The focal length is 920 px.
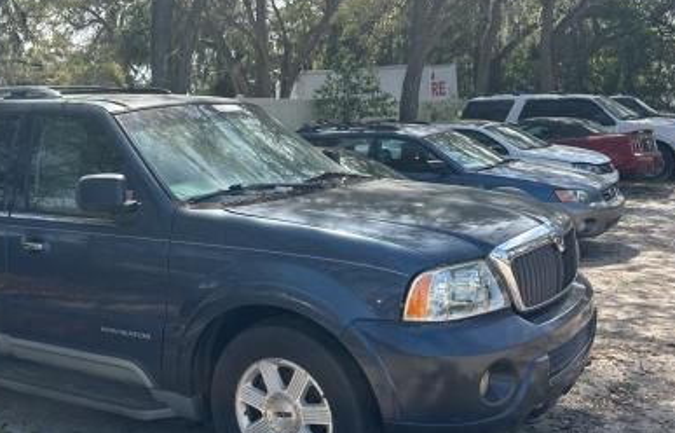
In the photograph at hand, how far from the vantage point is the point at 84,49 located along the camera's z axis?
1095 inches

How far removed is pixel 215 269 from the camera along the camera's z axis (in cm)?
426

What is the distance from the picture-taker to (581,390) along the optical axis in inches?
223

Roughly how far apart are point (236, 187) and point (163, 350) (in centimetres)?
94

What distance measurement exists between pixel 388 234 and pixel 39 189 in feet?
6.82

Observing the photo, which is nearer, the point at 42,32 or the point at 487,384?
the point at 487,384

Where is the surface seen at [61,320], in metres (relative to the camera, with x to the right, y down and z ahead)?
(-1.47, 0.55, 4.78)

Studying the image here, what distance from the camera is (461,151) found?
10.6m

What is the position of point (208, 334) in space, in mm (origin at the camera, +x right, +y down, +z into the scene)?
(-616, 562, 4339)

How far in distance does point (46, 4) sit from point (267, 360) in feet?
54.0

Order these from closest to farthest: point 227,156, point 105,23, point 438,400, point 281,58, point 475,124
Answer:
point 438,400
point 227,156
point 475,124
point 105,23
point 281,58

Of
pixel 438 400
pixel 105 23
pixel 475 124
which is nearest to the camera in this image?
pixel 438 400

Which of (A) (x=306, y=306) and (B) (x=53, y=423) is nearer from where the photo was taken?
(A) (x=306, y=306)

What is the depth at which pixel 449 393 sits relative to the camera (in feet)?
12.8

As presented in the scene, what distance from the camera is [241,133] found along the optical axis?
5.38 meters

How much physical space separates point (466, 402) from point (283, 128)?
2550 mm

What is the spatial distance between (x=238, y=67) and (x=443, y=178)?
18.7 meters

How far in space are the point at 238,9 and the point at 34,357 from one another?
20.3m

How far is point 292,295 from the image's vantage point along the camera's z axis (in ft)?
13.2

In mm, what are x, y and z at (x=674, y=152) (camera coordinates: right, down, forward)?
(6498, -1232, 18489)

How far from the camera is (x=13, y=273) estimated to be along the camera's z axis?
4.96 m

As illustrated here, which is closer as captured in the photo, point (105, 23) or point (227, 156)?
point (227, 156)

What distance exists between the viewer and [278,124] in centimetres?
589
